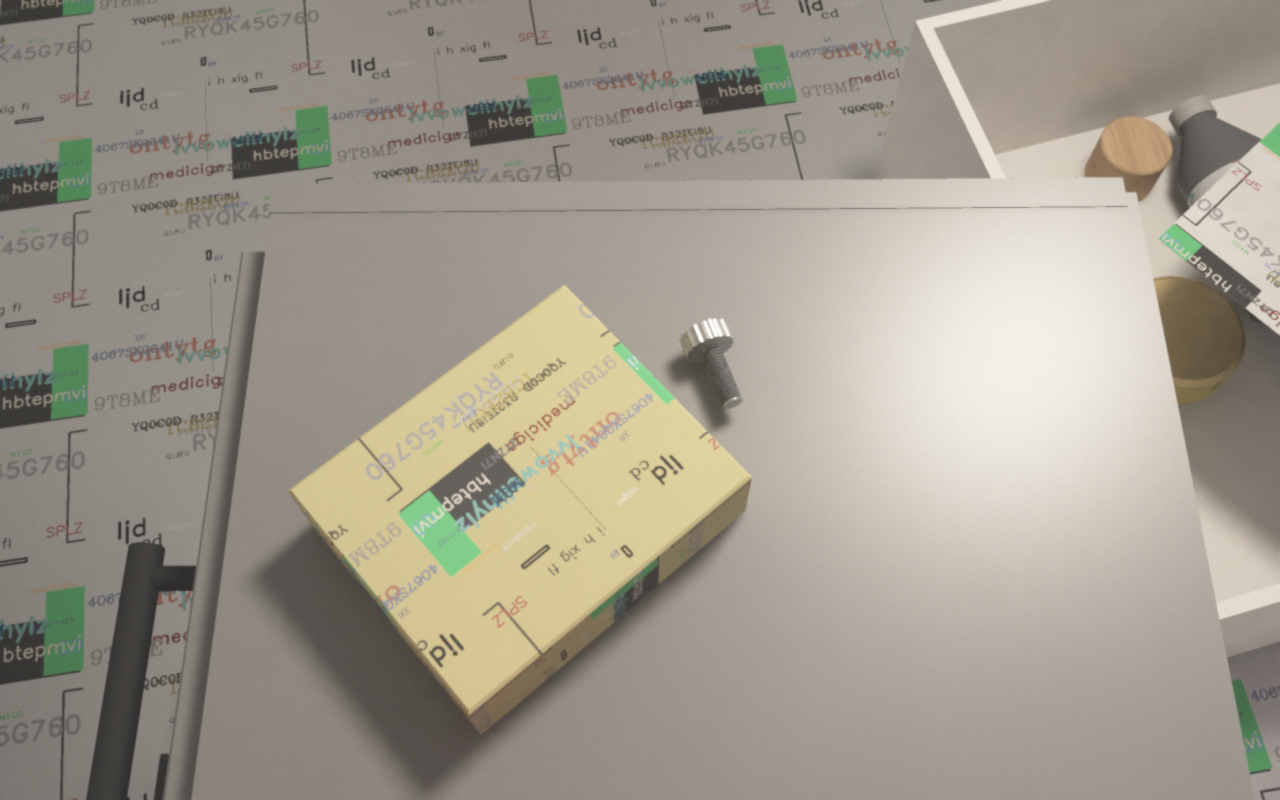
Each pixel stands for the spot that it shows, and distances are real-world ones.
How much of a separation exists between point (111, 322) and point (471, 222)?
24.32 inches

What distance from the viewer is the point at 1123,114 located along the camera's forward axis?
0.974 metres

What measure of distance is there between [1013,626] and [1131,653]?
3.1cm

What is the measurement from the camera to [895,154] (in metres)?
0.911

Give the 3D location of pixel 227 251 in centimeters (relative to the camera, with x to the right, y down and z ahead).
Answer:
(-29.9, -10.8, 94.6)

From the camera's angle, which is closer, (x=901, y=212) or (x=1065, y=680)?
(x=1065, y=680)

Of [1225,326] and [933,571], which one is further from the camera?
[1225,326]

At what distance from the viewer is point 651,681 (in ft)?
1.104

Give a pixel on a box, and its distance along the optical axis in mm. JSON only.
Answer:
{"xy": [523, 504], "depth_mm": 329}

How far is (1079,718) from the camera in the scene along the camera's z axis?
1.088ft

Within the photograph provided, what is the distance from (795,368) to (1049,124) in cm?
66.5

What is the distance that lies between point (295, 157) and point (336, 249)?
62.7 cm

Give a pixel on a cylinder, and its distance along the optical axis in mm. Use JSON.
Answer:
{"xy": [1131, 154], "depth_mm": 923}

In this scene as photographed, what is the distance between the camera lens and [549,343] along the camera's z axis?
348mm

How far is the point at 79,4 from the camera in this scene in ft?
3.423

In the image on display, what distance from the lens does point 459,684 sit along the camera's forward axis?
31.0 cm

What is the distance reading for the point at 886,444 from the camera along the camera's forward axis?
1.193 feet

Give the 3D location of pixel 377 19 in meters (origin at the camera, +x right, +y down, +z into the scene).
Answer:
(-0.208, -0.302, 1.035)

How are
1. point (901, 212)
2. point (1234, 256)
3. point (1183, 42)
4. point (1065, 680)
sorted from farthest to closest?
point (1183, 42)
point (1234, 256)
point (901, 212)
point (1065, 680)
